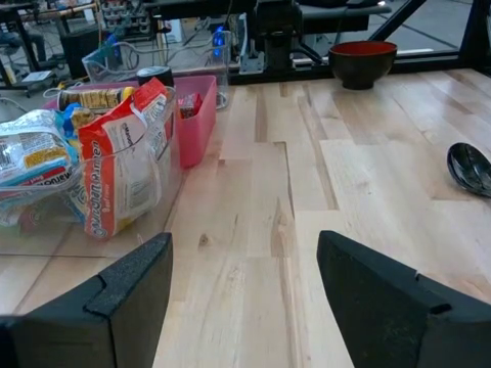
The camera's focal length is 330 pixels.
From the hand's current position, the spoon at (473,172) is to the right.
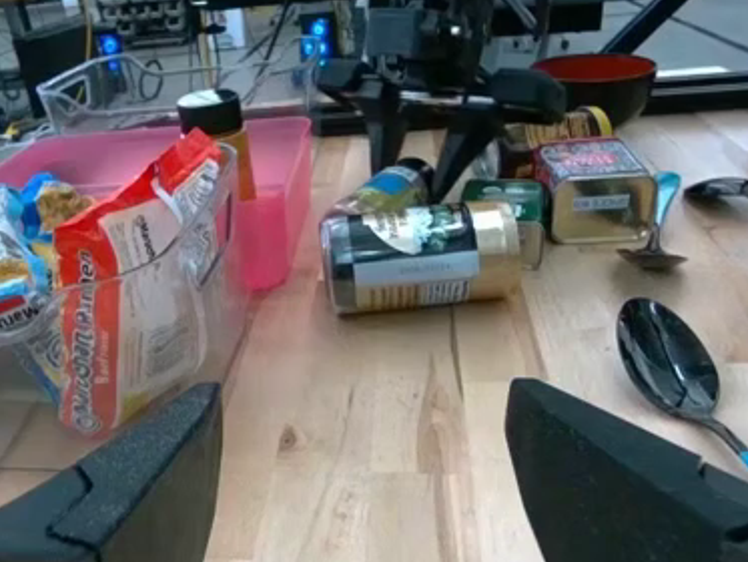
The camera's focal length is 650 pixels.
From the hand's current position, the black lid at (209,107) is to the left.
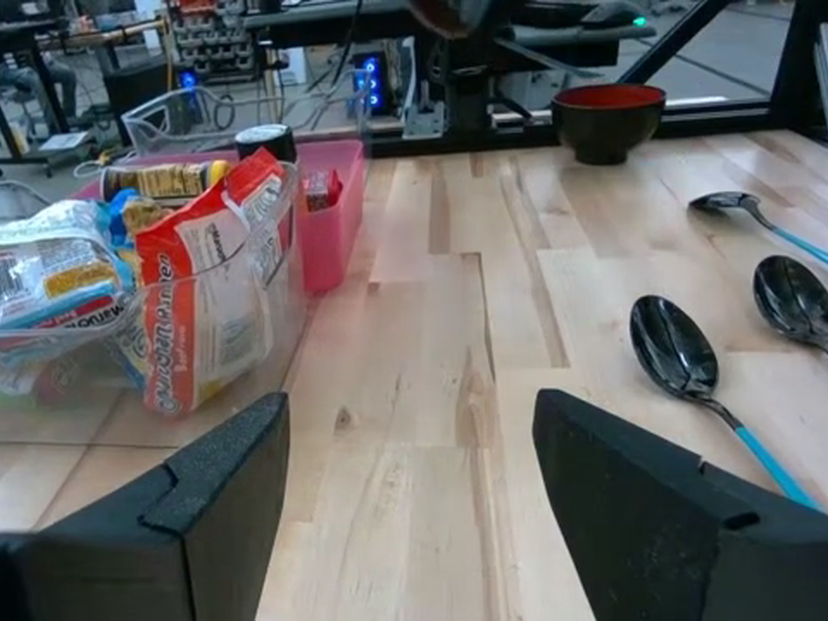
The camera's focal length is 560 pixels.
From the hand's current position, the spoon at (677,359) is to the right.
